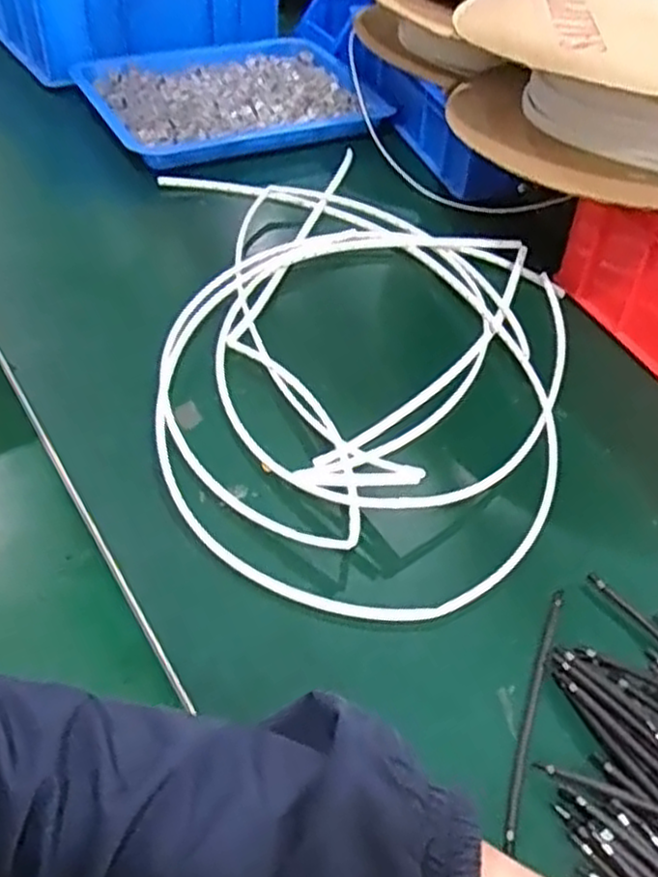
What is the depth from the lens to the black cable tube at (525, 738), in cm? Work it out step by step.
Edges: (554, 592), (505, 849)
True size across the line of sight ≈ 14.8 cm
Size in pixels = √((554 − 505)² + (849 − 592)²) = 262 px
Focal length ≈ 760 px
Distance from the camera = focal length × true size / size in pixels = 760 × 14.8 / 262 = 42.9 cm
